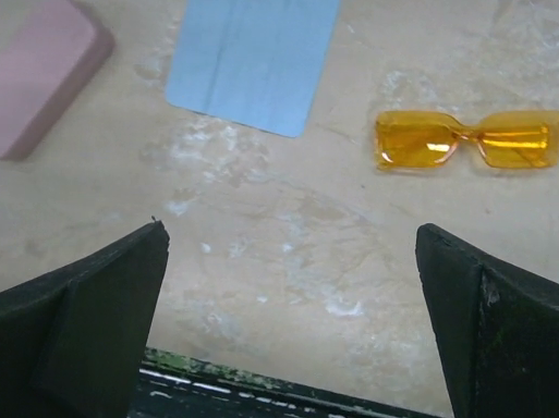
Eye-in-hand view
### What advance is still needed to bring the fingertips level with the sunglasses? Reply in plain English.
The approach-axis offset between the TCP and the sunglasses is 0.169 m.

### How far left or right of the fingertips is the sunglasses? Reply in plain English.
Measured sideways from the fingers, the position of the sunglasses is 0.144 m right.

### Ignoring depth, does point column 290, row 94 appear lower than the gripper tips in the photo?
No.

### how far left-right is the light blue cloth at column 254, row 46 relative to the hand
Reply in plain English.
The left/right gap between the gripper fingers and the light blue cloth measures 0.034 m left.

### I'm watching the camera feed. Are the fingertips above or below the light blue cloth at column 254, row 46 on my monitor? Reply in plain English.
The fingertips appear below the light blue cloth at column 254, row 46 in the photo.

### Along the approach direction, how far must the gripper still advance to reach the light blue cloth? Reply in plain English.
Along the tool axis, the light blue cloth sits beyond the tool tip by 0.264 m.

